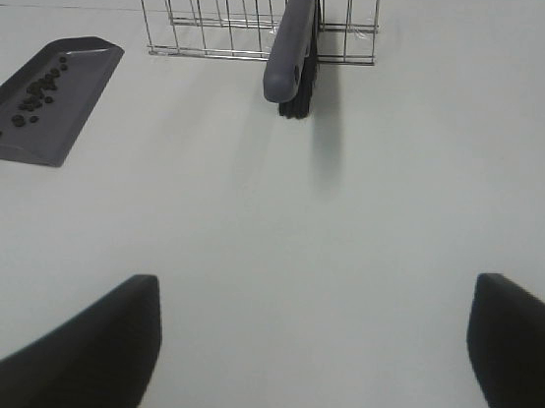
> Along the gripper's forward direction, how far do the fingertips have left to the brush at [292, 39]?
36.7 centimetres from the fingertips.
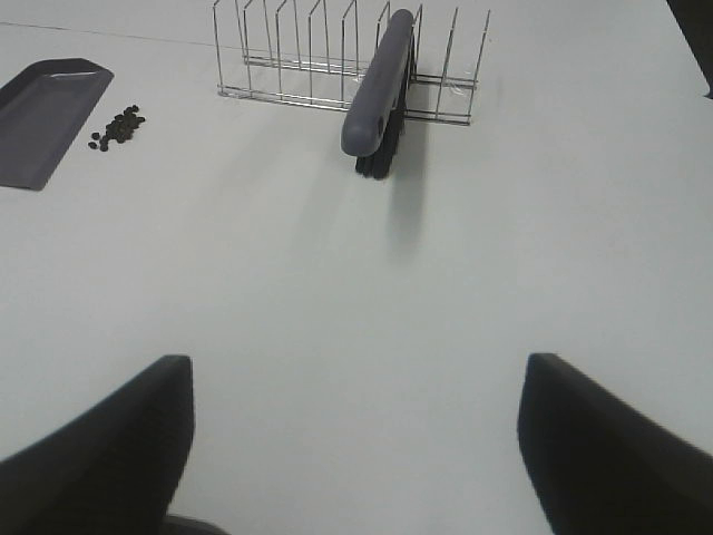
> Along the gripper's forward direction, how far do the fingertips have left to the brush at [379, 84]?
37.7 centimetres from the fingertips.
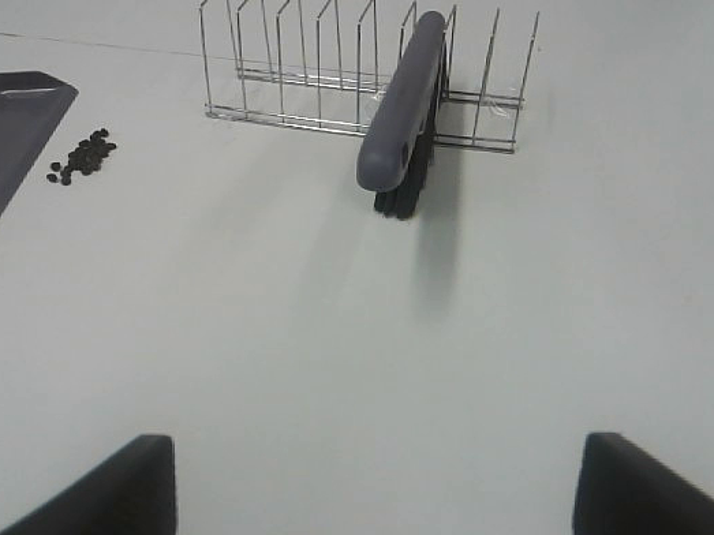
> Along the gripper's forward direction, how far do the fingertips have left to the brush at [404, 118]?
35.3 centimetres from the fingertips.
